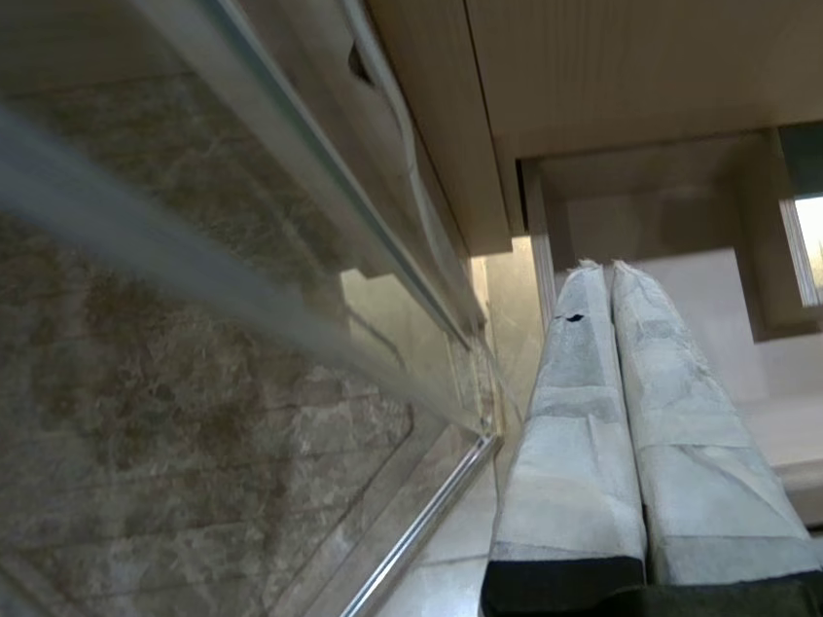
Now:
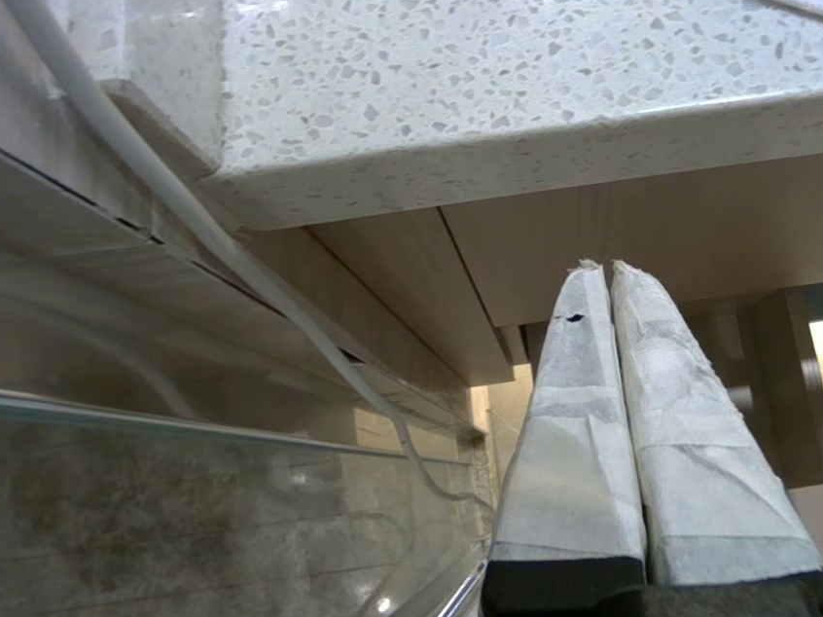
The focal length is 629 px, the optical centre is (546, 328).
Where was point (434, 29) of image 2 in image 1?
out of view
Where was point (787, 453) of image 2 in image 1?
[769, 303]
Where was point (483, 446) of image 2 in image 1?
[483, 333]
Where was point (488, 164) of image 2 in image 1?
out of view
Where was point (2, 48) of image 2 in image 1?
out of view
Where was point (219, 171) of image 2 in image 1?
out of view
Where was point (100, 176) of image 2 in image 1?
out of view
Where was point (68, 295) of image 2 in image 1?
out of view
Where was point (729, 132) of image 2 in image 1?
out of view
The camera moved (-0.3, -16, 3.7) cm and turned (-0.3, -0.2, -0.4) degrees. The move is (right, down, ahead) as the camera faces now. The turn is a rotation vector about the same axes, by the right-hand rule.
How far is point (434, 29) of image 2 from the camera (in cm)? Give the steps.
Same point in image 1: out of view, so can't triangulate
Depth ≈ 17.3 cm
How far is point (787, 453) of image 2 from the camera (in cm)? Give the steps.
Same point in image 1: (769, 303)
Lens distortion: small
With the camera's turn undone = (769, 303) rotated by (0.3, 0.2, 0.4) degrees = (772, 301)
Disparity in y = 301 - 453 = -152 px
Pixels from centre = 301 - 328 = -27 px
Depth = (focal length · move down - pixels from centre · move ahead) / disparity = (629 · (-16) - (-27) · 3.7) / (-152) = (-10064 - (-99.9)) / (-152) = -9964.1 / (-152) = 65.6 cm
